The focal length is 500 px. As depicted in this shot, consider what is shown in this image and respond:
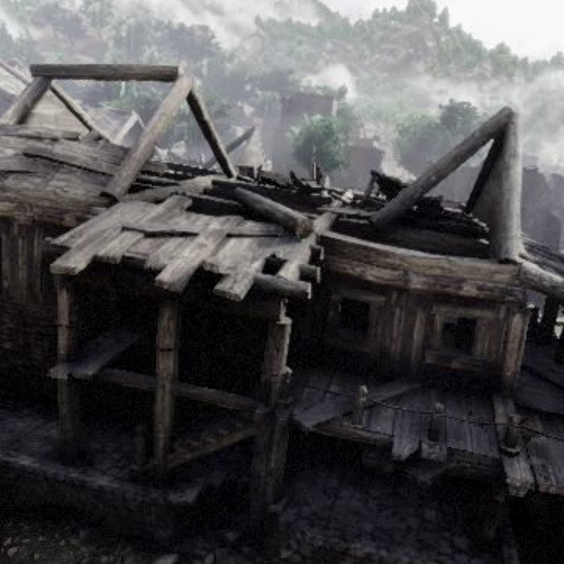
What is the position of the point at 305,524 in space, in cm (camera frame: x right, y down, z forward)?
(52, 520, 1008)

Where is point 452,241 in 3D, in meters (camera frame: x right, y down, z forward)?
(4.48, -1.00, 13.03)

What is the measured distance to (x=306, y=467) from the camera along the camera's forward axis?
477 inches

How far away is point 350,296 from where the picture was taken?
11.4m

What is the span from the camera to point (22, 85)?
43.2m

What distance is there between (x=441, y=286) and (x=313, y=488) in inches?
218

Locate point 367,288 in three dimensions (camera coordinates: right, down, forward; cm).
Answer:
(200, 20, 1140)

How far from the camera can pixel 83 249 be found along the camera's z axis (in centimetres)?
990

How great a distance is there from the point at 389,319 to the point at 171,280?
5.14 metres

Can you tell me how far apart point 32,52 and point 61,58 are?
772cm

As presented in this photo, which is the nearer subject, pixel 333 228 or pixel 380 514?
pixel 380 514

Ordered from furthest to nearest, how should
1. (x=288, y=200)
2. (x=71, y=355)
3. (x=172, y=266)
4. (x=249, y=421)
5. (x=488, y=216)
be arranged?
(x=288, y=200)
(x=488, y=216)
(x=71, y=355)
(x=249, y=421)
(x=172, y=266)

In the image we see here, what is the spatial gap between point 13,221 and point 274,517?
9612 mm

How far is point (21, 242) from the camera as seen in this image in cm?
1327

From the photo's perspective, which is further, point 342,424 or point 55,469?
point 55,469

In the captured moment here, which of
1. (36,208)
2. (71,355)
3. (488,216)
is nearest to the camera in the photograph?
(71,355)

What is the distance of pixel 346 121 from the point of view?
2367 inches

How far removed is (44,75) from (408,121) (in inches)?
2881

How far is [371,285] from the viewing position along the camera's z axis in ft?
37.2

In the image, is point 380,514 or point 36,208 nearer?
point 380,514

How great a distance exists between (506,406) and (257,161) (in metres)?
31.4

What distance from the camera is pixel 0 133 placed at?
48.0ft

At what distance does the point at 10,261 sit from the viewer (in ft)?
43.9
